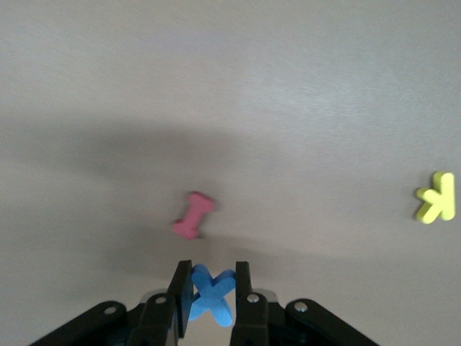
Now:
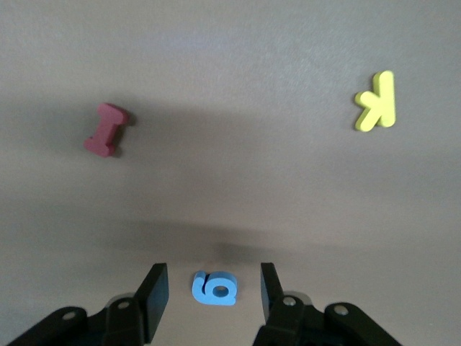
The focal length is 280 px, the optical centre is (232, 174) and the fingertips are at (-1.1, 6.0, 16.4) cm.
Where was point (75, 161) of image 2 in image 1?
[162, 241]
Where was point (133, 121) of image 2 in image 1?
[217, 207]
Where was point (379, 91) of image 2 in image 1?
[440, 189]
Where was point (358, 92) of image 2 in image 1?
[420, 188]
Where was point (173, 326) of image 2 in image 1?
out of view
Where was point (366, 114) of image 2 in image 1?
[428, 208]
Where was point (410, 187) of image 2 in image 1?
out of view
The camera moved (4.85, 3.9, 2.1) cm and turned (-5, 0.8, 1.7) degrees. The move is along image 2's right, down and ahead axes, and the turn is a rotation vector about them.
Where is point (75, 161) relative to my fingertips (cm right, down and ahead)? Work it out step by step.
In image 1: (162, 241)
Lens distortion: small
Without the rotation = (162, 241) rotated by (5, -0.8, -1.7) degrees = (161, 218)
Shift in x = 161 - 75 = 86 px
Pixels from centre = 161 - 232 = -71 px
Depth = (focal length * move right - pixels from centre * move ahead) / shift = (280 * 4.85 - (-71) * 2.1) / 86 = (1358 - (-149.1)) / 86 = 1507.1 / 86 = 17.5 cm
Right of the camera = (x - centre x) * depth / focal length = (75 - 232) * 17.5 / 280 = -9.8 cm
Down from the camera = (y - centre y) * depth / focal length = (161 - 174) * 17.5 / 280 = -0.8 cm
Offset = (right, down, depth) - fingertips = (-9.8, -0.8, 17.5) - (-1.1, 6.0, 16.4) = (-8.7, -6.8, 1.1) cm
Between the fingers? no
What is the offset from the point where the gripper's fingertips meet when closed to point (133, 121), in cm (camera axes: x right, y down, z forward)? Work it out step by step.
In image 1: (217, 207)
Lens distortion: small
Without the rotation = (217, 207) rotated by (5, -0.8, -1.7) degrees = (214, 183)
Shift in x = 214 - 133 = 81 px
Pixels from centre = 214 - 232 = -18 px
Depth = (focal length * move right - pixels from centre * move ahead) / shift = (280 * 4.85 - (-18) * 2.1) / 81 = (1358 - (-37.8)) / 81 = 1395.8 / 81 = 17.2 cm
Right of the camera = (x - centre x) * depth / focal length = (133 - 232) * 17.2 / 280 = -6.1 cm
Down from the camera = (y - centre y) * depth / focal length = (121 - 174) * 17.2 / 280 = -3.3 cm
Offset = (right, down, depth) - fingertips = (-6.1, -3.3, 17.2) - (-1.1, 6.0, 16.4) = (-5.0, -9.3, 0.8) cm
Between the fingers? no
